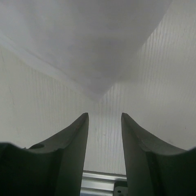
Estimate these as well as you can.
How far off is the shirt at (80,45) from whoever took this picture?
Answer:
approx. 18.3 cm
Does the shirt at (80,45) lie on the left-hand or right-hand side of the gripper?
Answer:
left
